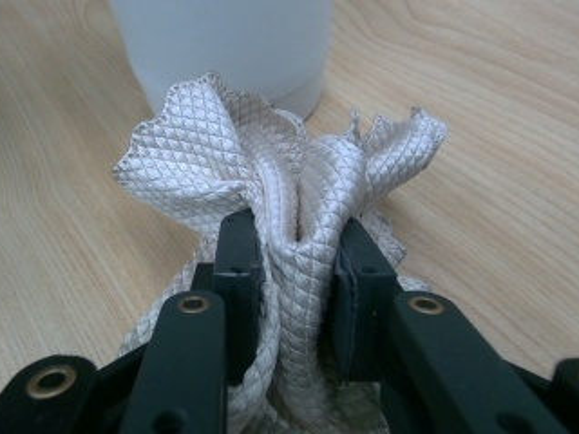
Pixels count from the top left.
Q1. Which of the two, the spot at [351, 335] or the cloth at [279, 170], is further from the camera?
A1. the cloth at [279, 170]

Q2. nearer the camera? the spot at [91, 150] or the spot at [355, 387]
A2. the spot at [355, 387]

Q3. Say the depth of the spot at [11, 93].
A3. 19.0cm

